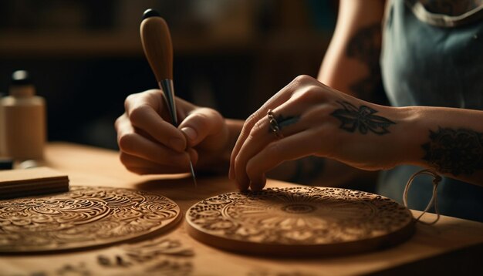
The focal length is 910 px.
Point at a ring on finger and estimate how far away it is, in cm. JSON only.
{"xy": [274, 125], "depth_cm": 73.5}
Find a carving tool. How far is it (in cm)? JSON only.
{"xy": [161, 59], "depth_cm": 83.4}
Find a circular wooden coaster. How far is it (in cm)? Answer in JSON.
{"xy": [300, 222], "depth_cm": 65.9}
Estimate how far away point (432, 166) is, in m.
0.772
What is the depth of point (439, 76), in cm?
94.6
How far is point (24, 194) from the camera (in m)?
0.787
